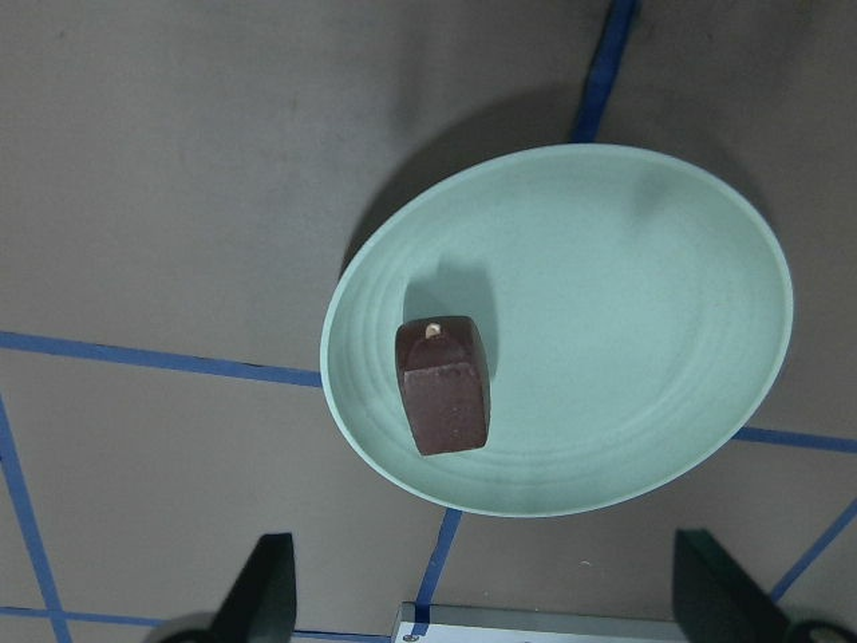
The plate width in millimeters? Just the number.
191
